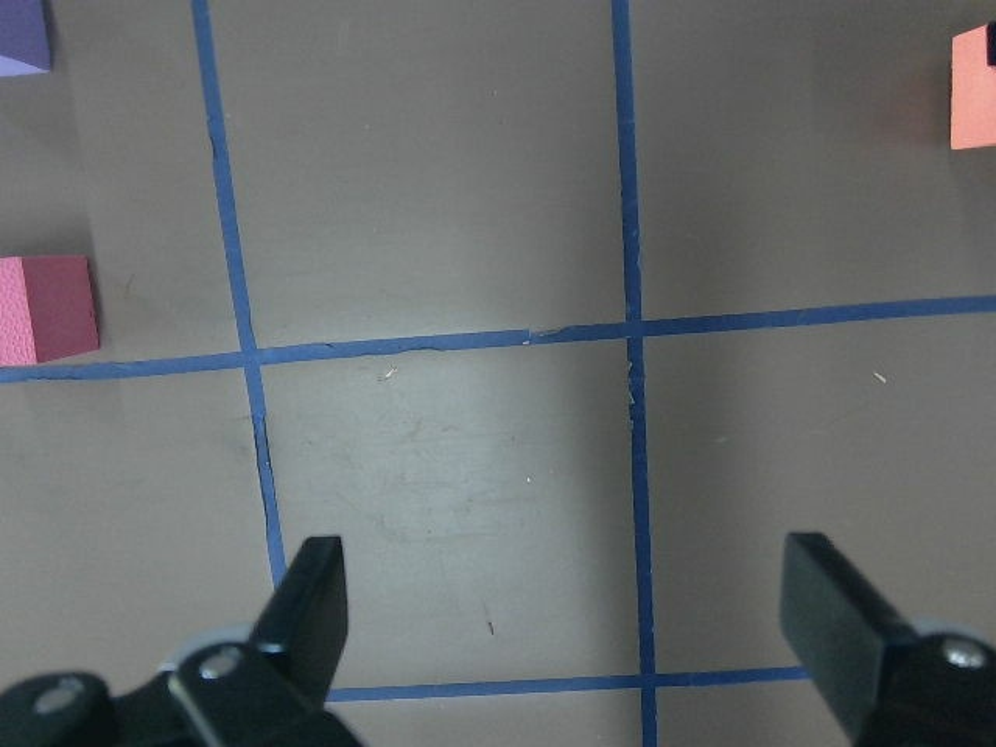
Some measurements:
The arm brings its fingertips to the purple cube by translating the gripper 0.292 m left, 0.161 m up and 0.281 m forward.
